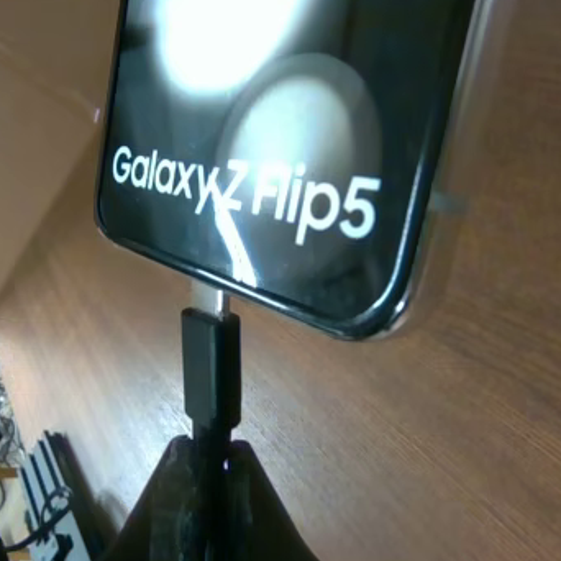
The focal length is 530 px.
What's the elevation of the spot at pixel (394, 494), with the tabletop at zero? Its height is 0.0cm.
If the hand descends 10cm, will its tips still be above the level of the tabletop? yes
